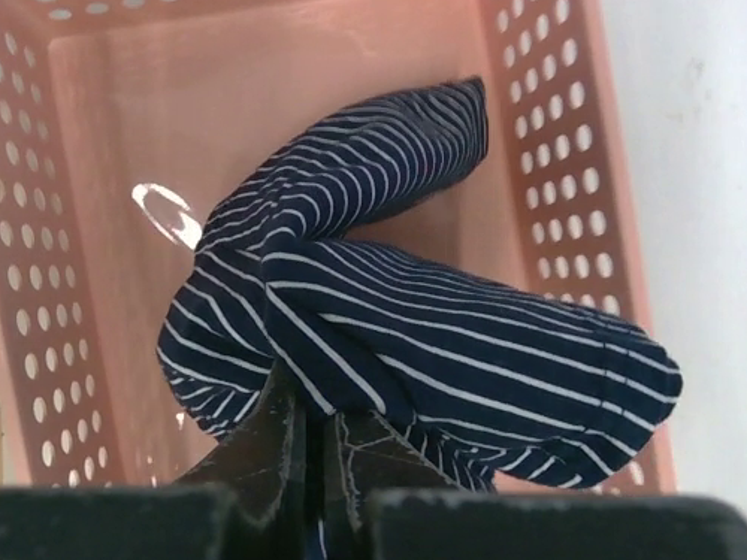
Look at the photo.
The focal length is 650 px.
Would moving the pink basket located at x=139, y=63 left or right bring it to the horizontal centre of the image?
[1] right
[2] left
[1] right
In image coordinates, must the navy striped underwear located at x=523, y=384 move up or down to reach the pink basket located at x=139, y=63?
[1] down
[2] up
[2] up
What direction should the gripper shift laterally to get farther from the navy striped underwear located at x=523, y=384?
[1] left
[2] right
[1] left
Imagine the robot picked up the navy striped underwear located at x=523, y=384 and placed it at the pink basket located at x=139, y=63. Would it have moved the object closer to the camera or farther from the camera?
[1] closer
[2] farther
[2] farther
